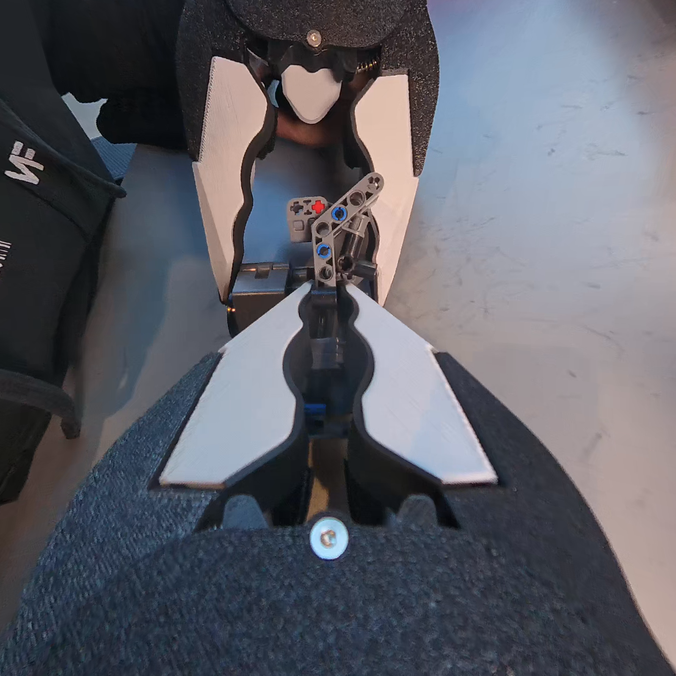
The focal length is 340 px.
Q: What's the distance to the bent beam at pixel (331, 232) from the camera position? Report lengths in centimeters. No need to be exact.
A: It's 13 centimeters away.
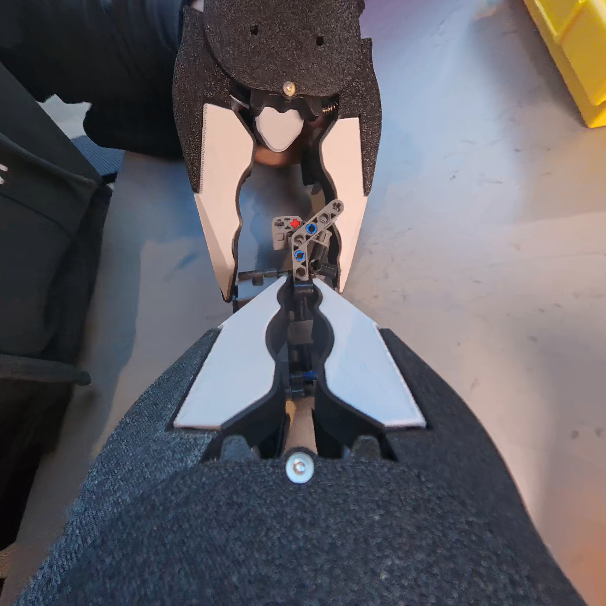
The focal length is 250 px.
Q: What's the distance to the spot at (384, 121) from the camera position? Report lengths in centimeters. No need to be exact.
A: It's 22 centimeters away.
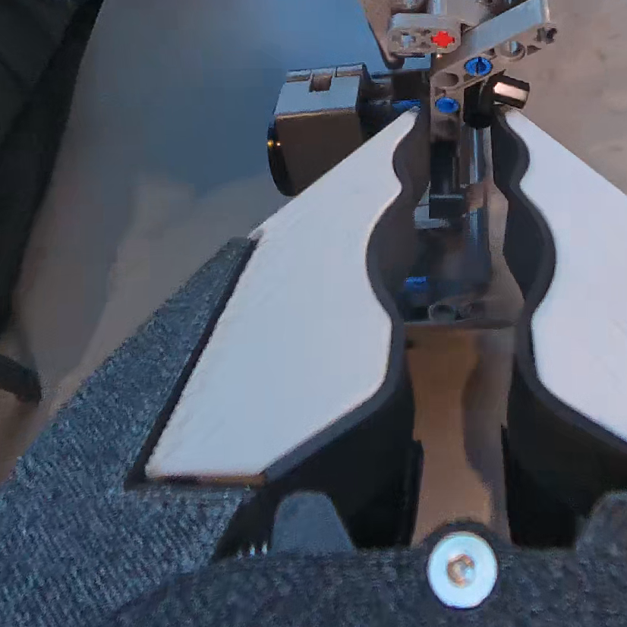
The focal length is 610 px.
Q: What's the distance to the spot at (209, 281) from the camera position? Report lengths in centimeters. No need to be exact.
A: It's 9 centimeters away.
